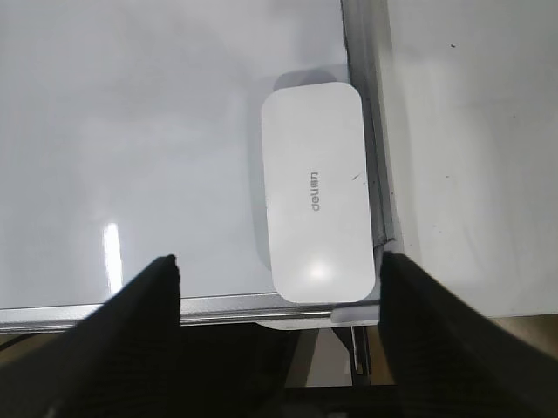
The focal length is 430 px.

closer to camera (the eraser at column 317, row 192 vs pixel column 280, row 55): The eraser at column 317, row 192.
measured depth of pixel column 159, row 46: 32.1 centimetres.
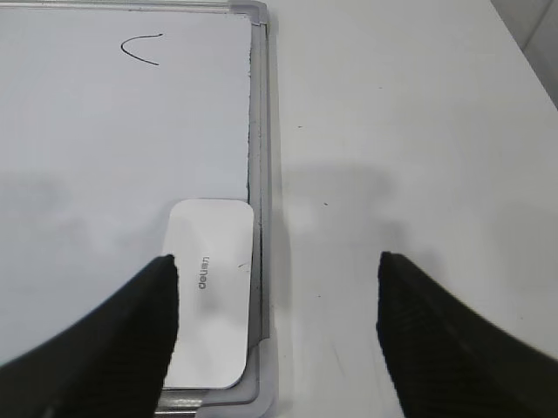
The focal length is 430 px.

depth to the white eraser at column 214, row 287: 28.5 centimetres.
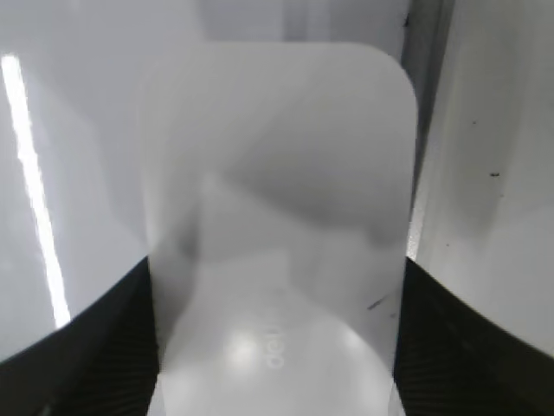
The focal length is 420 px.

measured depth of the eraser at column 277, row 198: 9.7 centimetres.
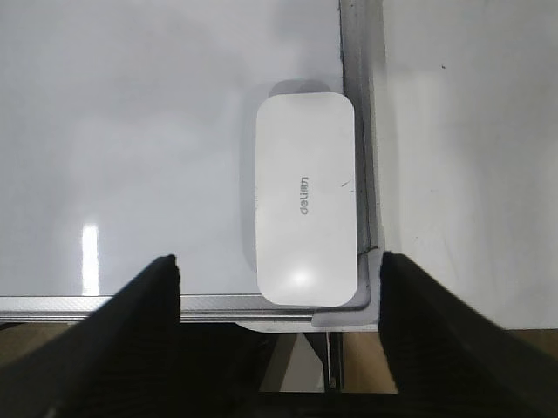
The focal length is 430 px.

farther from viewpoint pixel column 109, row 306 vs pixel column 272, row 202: Pixel column 272, row 202.
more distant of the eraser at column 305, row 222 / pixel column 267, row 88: Pixel column 267, row 88.
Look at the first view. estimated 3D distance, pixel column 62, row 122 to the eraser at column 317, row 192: 21.4 centimetres.
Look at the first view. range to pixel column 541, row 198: 27.4 centimetres.
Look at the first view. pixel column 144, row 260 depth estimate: 32.0 centimetres.
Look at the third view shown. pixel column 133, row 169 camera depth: 18.0 centimetres.
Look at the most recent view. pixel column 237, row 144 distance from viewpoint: 31.3 centimetres.
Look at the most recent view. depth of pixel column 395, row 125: 30.1 centimetres.
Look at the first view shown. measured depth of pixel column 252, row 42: 30.8 centimetres.
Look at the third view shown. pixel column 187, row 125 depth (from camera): 9.2 centimetres.
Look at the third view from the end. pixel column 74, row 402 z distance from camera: 6.2 centimetres.
